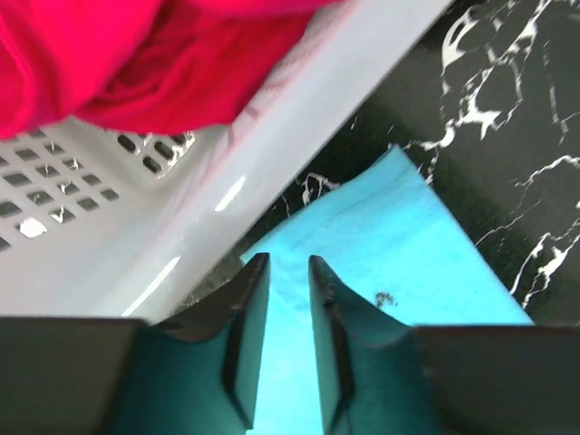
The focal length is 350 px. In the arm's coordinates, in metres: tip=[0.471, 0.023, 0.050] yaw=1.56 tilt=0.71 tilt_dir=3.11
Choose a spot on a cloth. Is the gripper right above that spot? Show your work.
Cloth: at (385, 233)
Going straight down, the gripper lands at: (286, 248)
Offset right in the image ≈ 0.050 m
Offset up in the image ≈ 0.009 m
Image right, in the arm's axes = (cos(yaw), sin(yaw)) = (cos(1.56), sin(1.56)) = (0.011, 1.000)
Image up, in the arm's axes = (-sin(yaw), cos(yaw)) = (-1.000, 0.011)
Move = offset right · image right + offset up · image up = 0.050 · (0.011, 1.000) + 0.009 · (-1.000, 0.011) = (-0.008, 0.050) m
Target = tip + move = (0.471, 0.023) + (-0.008, 0.050) = (0.463, 0.073) m
Length of the move = √((-0.008)² + 0.050²) = 0.051 m
Lined up (within 0.02 m)? 0.051 ≥ 0.02, so no
